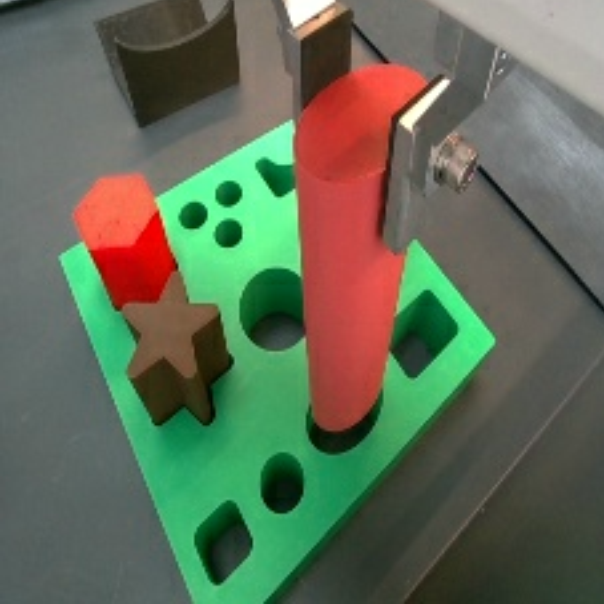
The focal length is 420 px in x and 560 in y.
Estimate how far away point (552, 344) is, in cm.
36.2
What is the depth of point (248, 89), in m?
0.479
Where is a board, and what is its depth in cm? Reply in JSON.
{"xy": [453, 349], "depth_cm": 29.6}
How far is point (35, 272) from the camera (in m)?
0.352
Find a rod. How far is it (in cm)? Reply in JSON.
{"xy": [347, 256], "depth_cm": 14.2}
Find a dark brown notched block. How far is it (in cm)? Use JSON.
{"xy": [166, 51], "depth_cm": 40.8}
